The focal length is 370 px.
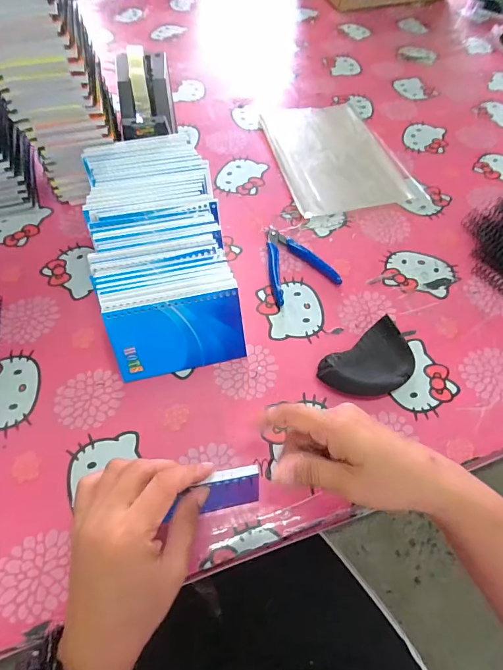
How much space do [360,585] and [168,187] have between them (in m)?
0.502

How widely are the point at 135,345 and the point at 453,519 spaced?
0.975 feet

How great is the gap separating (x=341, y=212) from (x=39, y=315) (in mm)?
411

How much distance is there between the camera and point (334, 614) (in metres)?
0.415

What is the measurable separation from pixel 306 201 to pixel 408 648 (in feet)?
1.775

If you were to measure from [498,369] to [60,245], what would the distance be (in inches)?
21.30

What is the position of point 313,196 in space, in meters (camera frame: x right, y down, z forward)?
(0.090, -0.201, 0.543)

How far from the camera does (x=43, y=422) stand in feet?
1.209

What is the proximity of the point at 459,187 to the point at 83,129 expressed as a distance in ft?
1.715

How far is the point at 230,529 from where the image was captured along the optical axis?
325 millimetres

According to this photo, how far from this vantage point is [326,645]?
40.5 centimetres

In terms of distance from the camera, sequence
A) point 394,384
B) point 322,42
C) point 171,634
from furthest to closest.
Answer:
1. point 322,42
2. point 171,634
3. point 394,384

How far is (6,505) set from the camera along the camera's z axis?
0.329m

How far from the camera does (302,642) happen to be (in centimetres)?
41.3

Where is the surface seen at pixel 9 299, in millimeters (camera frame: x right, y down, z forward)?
(-285, -41, 442)

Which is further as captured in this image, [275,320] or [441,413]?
[275,320]

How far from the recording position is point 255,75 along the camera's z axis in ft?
2.398

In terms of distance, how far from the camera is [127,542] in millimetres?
210

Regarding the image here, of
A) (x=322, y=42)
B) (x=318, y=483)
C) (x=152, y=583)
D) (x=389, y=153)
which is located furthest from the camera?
(x=322, y=42)

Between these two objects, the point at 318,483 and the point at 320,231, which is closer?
the point at 318,483

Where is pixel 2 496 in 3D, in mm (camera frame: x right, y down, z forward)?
(-222, 144, 333)

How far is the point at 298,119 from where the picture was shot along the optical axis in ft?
2.083

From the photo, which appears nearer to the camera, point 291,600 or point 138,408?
point 138,408
